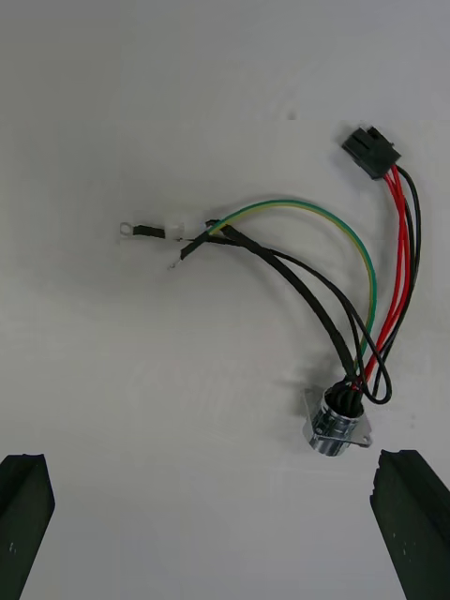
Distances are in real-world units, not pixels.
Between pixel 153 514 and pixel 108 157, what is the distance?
22.9 centimetres

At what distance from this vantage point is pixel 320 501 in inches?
9.17

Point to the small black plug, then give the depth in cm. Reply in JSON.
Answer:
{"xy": [370, 149], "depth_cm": 18.7}

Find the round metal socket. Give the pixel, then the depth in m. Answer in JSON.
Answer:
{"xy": [337, 431], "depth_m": 0.201}

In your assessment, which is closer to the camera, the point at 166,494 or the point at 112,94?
the point at 112,94

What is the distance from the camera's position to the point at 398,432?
0.220m

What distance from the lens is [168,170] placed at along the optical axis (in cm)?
20.2

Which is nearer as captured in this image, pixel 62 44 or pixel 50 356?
pixel 62 44

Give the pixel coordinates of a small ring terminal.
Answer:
[127,226]

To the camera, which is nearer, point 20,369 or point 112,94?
point 112,94

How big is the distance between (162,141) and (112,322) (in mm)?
108

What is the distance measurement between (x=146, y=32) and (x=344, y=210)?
5.50 inches

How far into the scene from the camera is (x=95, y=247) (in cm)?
21.4

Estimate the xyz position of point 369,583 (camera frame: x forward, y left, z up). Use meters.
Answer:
(0.241, -0.098, -0.190)

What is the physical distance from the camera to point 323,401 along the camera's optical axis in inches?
8.00

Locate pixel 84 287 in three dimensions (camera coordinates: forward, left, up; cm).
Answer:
(21.9, 8.2, 0.7)

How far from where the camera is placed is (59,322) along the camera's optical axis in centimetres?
22.4

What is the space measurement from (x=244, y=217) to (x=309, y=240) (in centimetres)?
3.8

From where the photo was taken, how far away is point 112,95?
0.197 m

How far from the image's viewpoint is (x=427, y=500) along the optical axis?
0.083 meters
